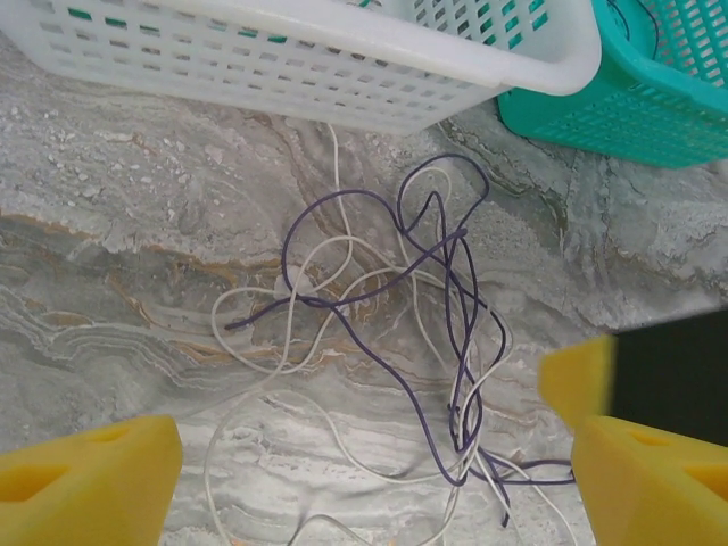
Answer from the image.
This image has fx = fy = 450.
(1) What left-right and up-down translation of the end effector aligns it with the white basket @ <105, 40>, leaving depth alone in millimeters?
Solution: Aiming the tool tip at the white basket @ <105, 40> without moving forward requires 100 mm to the left and 79 mm up.
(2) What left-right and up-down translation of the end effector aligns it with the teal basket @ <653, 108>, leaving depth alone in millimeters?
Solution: Aiming the tool tip at the teal basket @ <653, 108> without moving forward requires 160 mm to the right and 48 mm up.
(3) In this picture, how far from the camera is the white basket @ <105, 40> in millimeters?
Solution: The depth of the white basket @ <105, 40> is 162 mm.
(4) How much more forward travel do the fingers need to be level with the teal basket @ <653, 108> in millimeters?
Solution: Ignoring sideways offset, the teal basket @ <653, 108> is ahead of the fingertips along the approach axis by 204 mm.
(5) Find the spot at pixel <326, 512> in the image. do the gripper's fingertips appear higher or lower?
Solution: The gripper's fingertips are higher in the image.
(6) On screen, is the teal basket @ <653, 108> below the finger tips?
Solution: No.
